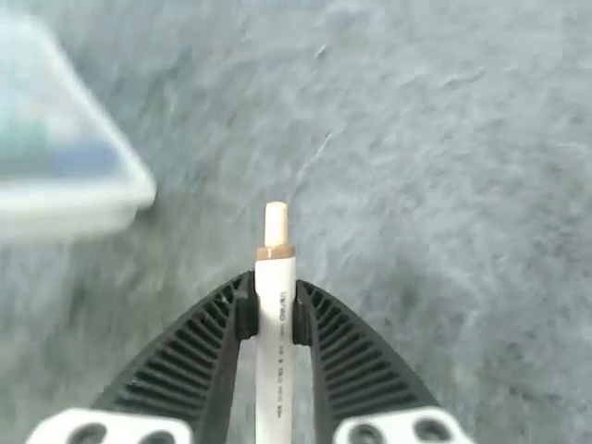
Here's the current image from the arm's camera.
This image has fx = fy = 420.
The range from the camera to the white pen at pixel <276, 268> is 12.7 centimetres.
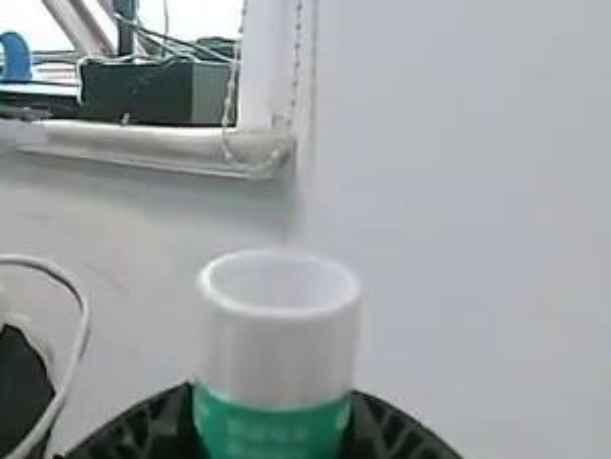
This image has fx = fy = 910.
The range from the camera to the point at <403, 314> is 52.3 centimetres.
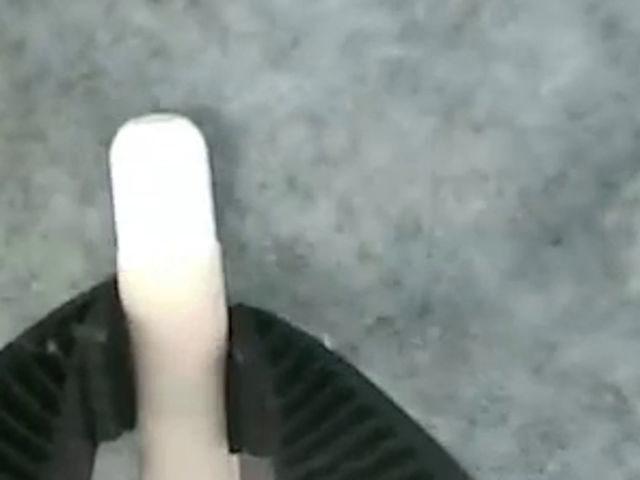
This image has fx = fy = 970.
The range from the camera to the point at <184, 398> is 11.9 centimetres.
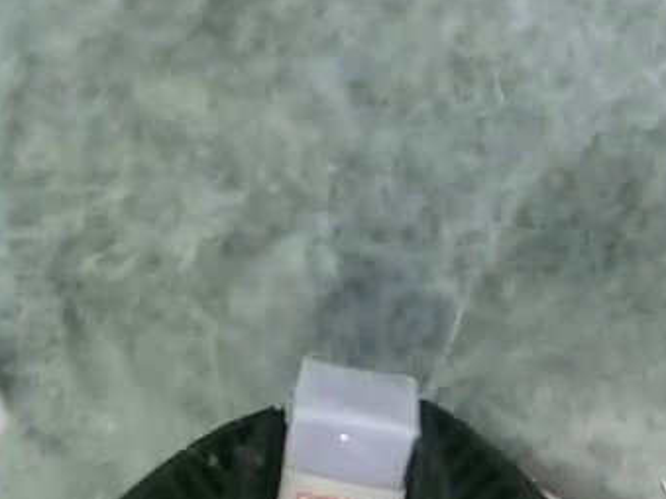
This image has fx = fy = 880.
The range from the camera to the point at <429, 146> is 12.4 centimetres.
